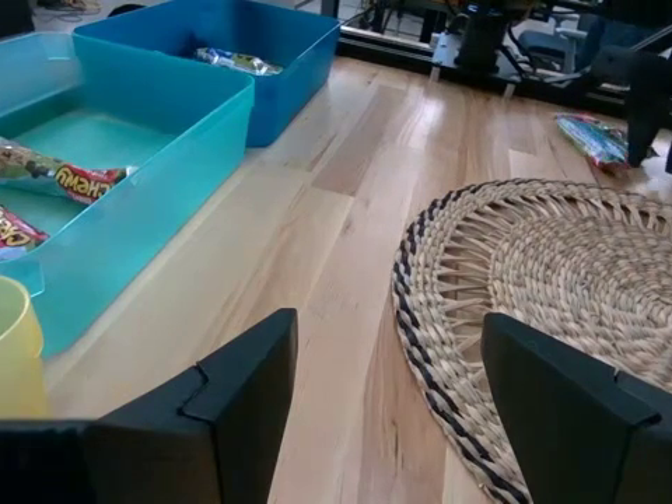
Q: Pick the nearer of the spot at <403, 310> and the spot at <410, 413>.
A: the spot at <410, 413>
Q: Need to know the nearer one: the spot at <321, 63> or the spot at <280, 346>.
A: the spot at <280, 346>
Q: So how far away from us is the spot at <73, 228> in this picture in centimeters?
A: 20.7 centimeters
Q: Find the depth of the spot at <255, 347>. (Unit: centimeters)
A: 8.3 centimeters
